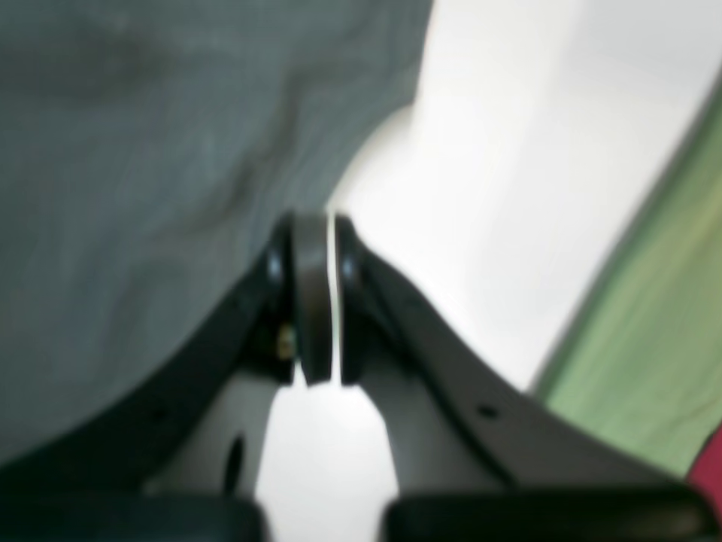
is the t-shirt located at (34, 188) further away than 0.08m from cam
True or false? True.
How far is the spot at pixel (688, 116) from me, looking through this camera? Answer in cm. About 26.4cm.
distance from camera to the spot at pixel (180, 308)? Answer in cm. That's 18.9cm.
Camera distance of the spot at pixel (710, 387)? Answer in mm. It's roughly 336mm from the lens.
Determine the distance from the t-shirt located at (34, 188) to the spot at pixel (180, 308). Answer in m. Around 0.077m, point to point.
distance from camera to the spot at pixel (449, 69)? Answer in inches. Depth: 8.1in.
